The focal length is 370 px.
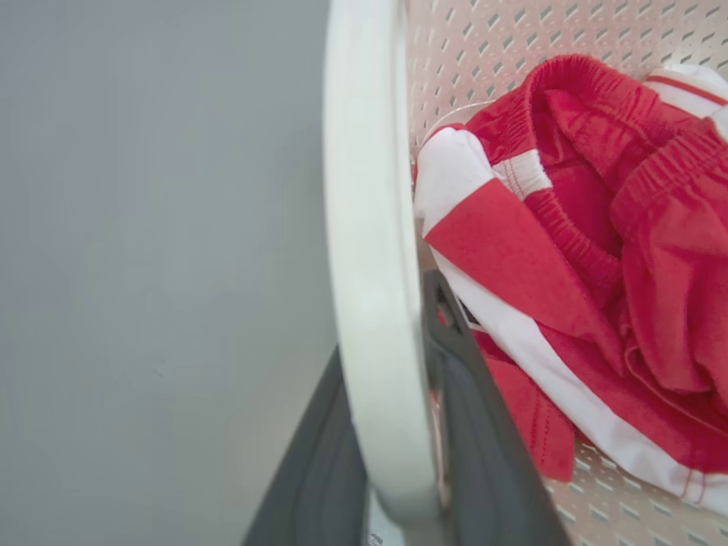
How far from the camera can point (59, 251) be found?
206 mm

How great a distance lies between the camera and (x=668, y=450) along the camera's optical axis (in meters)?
0.130

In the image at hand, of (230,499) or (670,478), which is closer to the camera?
(670,478)

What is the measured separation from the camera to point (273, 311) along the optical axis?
0.673 ft

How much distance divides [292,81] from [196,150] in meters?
0.065

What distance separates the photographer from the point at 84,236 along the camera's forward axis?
20.6 centimetres

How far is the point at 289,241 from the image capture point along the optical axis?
20.5 cm

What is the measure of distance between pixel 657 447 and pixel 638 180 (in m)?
0.102

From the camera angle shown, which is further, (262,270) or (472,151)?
(262,270)

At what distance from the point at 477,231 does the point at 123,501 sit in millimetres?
232

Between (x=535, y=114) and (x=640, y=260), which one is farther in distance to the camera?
(x=535, y=114)

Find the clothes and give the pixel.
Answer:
(630, 288)

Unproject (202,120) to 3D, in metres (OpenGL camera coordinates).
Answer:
(-0.088, 0.083, -0.205)

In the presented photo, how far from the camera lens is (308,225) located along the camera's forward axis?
0.672ft

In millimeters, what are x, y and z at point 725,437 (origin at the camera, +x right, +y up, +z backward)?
(132, -61, -122)

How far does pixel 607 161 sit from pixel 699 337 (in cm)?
7.3

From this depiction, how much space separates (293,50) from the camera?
0.670 feet

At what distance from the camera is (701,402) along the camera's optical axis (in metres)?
0.127

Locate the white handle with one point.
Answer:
(368,266)
